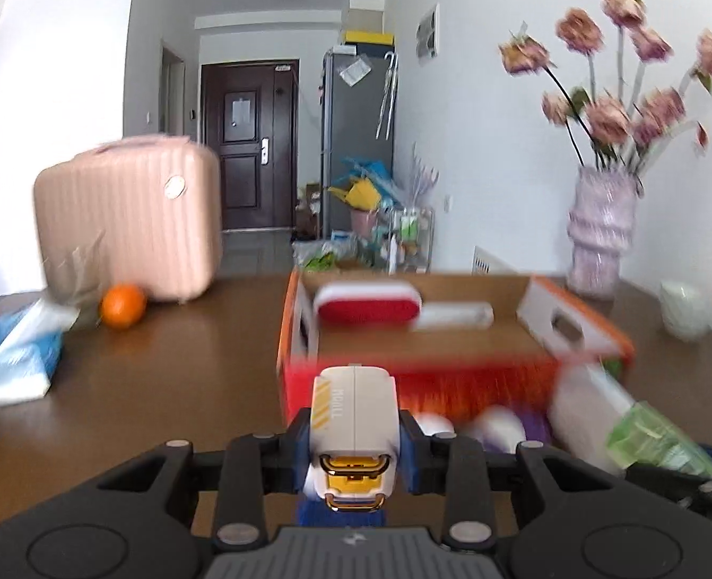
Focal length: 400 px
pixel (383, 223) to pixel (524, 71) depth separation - 1.87 meters
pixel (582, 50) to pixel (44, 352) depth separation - 0.12 meters
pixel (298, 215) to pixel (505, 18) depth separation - 3.32 meters
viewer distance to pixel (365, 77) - 2.78 meters
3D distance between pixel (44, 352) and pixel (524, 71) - 0.68 meters
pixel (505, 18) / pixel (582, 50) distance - 1.07 meters
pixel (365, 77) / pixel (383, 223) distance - 1.35 meters
